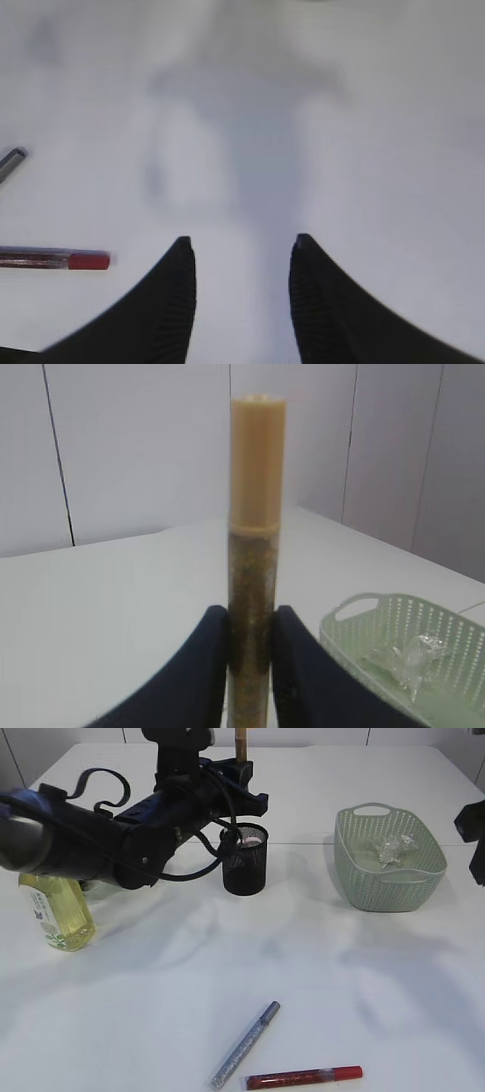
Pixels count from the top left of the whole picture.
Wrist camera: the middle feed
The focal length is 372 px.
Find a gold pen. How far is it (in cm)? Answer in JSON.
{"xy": [257, 516], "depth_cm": 9.3}
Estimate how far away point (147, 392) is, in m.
0.840
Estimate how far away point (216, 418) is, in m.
0.929
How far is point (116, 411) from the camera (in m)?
0.825
